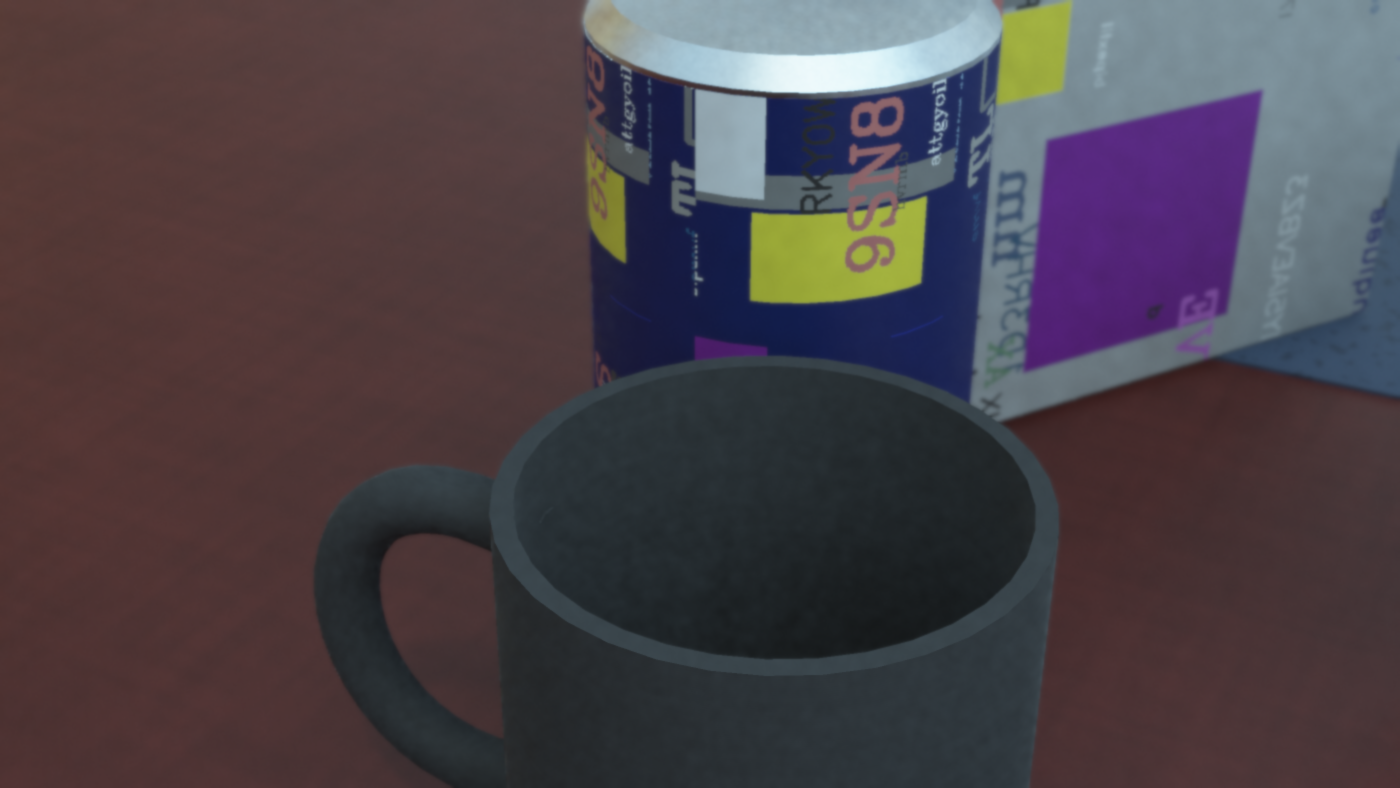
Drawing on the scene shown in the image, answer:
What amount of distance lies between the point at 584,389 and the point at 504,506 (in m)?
0.188

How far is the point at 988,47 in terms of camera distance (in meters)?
0.294

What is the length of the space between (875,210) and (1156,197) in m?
0.144

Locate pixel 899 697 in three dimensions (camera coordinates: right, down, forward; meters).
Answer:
(0.023, 0.035, 0.227)

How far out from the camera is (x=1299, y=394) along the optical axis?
43.7cm

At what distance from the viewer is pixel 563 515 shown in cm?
27.6

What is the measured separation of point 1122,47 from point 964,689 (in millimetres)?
198

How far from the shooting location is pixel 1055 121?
0.391 m

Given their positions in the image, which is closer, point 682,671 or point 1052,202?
point 682,671

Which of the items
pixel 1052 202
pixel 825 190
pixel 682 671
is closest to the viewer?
pixel 682 671

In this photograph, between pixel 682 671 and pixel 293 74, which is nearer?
pixel 682 671

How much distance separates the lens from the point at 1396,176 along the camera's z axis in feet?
1.760

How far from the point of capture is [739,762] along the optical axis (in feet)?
0.750

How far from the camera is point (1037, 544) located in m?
0.244

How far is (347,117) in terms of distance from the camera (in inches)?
22.56

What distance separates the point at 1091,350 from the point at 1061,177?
0.153 ft

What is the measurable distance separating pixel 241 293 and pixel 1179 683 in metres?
0.249

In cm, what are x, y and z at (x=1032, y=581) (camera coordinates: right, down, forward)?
(4.1, 2.3, 23.7)

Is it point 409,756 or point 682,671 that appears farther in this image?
point 409,756

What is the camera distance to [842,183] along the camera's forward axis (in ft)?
0.942

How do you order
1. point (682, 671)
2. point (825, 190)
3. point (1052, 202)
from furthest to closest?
point (1052, 202) > point (825, 190) > point (682, 671)

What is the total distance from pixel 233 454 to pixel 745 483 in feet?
0.531

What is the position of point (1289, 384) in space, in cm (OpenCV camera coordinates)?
(13.4, -0.2, 44.1)
